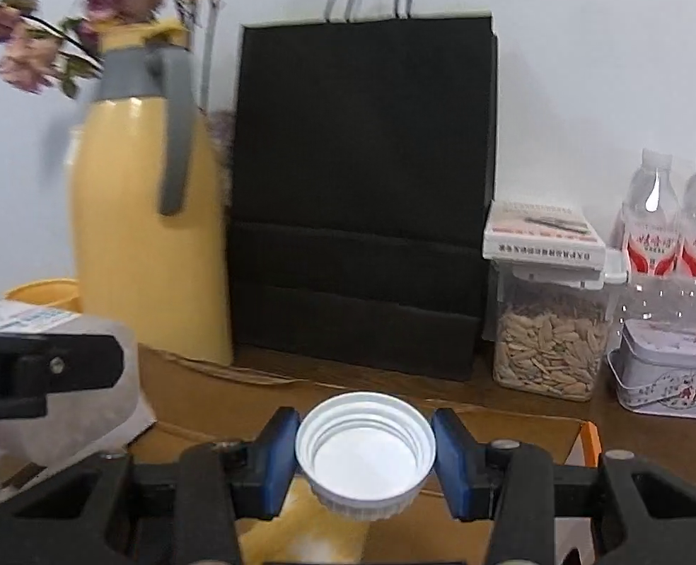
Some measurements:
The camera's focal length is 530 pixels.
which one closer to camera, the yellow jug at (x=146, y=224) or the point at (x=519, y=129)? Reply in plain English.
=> The yellow jug at (x=146, y=224), it seems.
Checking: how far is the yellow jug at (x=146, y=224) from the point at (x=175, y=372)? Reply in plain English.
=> Estimated: 11.8 cm.
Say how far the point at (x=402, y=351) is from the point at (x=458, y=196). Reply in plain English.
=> Best guess: 15.2 cm.
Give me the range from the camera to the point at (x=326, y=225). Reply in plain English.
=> Around 48.9 cm.
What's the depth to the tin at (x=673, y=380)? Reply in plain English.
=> I'd say 38.4 cm.
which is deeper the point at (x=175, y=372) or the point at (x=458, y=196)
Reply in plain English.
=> The point at (x=458, y=196) sits farther back.
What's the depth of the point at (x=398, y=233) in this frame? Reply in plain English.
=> I'd say 46.4 cm.
